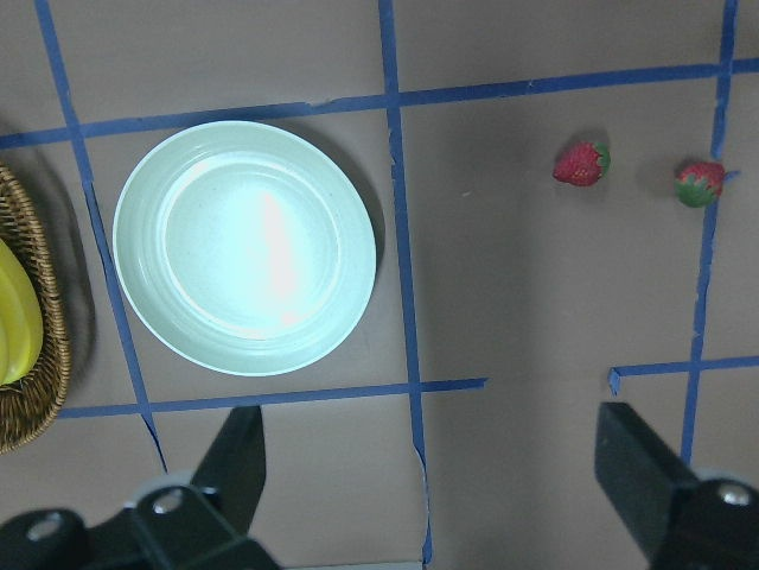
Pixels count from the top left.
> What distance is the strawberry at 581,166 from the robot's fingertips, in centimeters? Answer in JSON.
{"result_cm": 28.6}
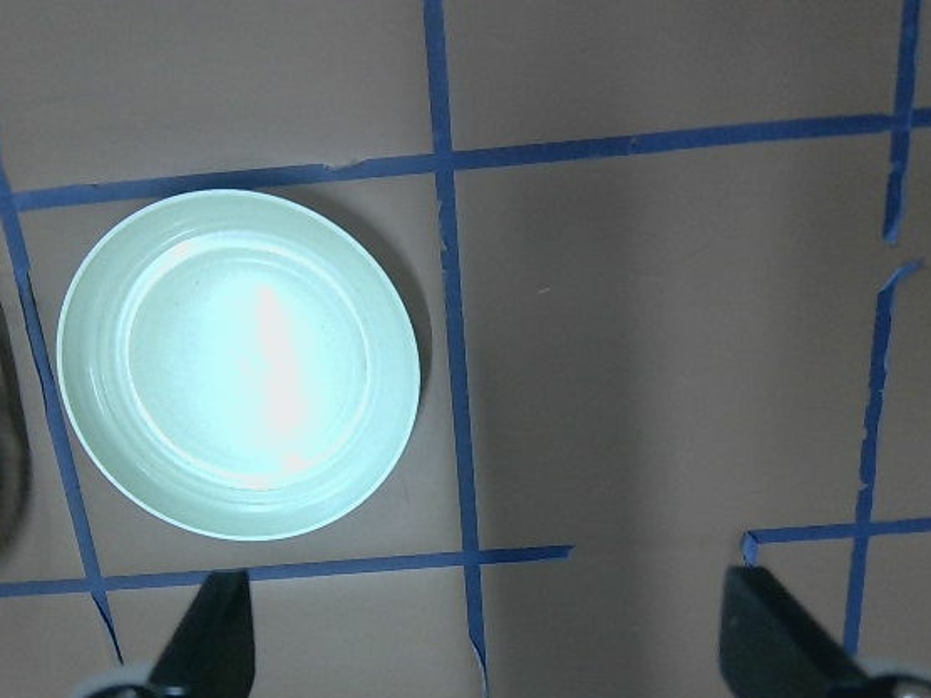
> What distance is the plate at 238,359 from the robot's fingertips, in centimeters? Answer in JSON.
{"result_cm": 31.4}
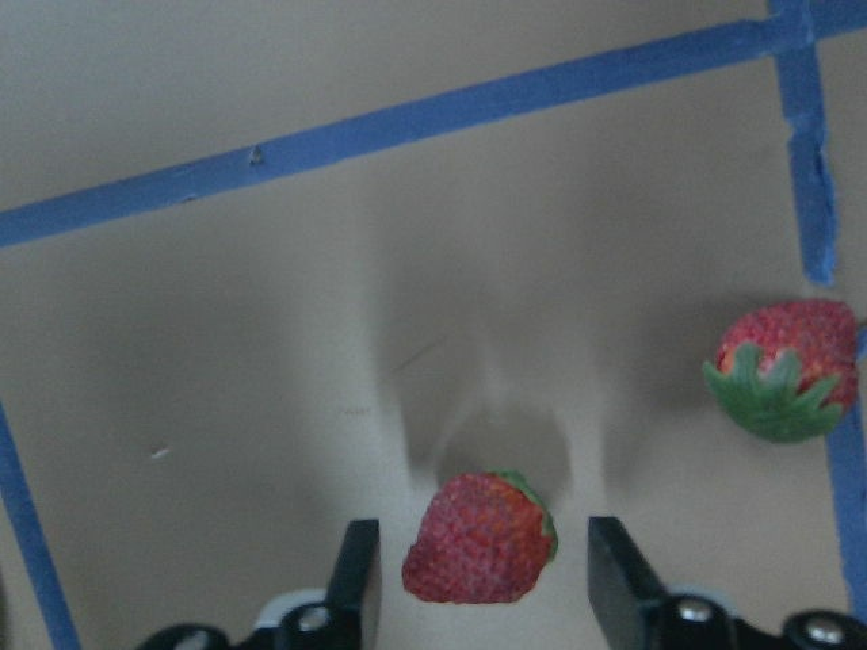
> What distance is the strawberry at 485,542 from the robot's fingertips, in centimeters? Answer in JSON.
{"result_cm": 1.5}
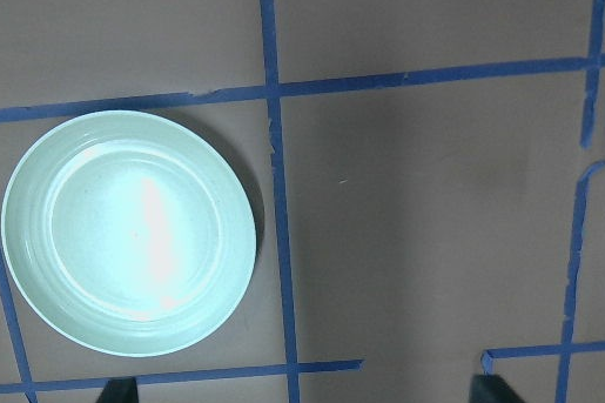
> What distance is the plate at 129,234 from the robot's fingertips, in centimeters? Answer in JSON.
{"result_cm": 31.4}
